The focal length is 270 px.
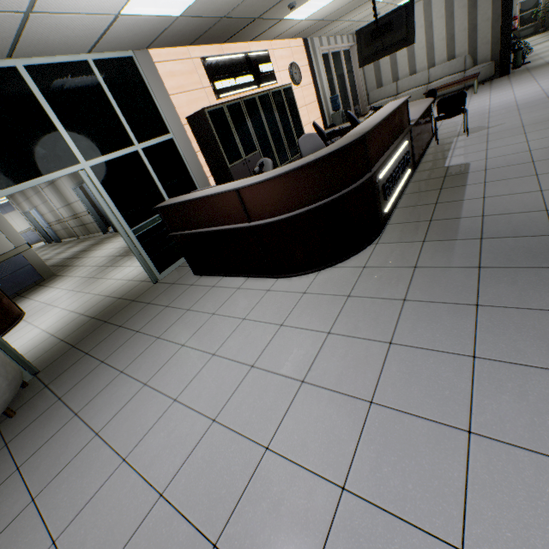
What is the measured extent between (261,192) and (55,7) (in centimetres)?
273

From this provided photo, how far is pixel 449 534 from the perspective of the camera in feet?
3.73

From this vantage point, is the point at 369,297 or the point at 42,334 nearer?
the point at 369,297

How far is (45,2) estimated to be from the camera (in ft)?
8.55

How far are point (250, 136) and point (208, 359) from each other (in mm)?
4893

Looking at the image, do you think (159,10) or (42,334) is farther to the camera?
(42,334)

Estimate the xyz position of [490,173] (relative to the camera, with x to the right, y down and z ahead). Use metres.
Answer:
(2.99, -1.39, 3.80)

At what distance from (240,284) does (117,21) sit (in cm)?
361

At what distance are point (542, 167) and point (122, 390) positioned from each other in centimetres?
547

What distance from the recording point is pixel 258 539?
1.34 metres

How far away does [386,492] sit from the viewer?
1.32 metres

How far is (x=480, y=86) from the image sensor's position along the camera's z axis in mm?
10039

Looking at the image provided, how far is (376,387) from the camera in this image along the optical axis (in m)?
1.79

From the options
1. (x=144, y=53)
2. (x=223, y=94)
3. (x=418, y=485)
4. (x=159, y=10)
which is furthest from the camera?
(x=223, y=94)

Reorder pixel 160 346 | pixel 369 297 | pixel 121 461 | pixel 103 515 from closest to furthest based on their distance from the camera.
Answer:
pixel 103 515
pixel 121 461
pixel 369 297
pixel 160 346

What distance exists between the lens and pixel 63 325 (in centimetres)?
466

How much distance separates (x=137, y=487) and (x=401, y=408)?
5.73ft

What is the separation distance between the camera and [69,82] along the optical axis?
3.77 metres

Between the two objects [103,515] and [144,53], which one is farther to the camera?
[144,53]

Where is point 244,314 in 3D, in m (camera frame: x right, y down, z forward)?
(-0.33, 0.44, 3.02)

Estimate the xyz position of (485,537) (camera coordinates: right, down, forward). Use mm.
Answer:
(842, 1051, 1098)

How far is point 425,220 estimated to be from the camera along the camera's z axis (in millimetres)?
3346

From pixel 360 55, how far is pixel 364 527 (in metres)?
9.81
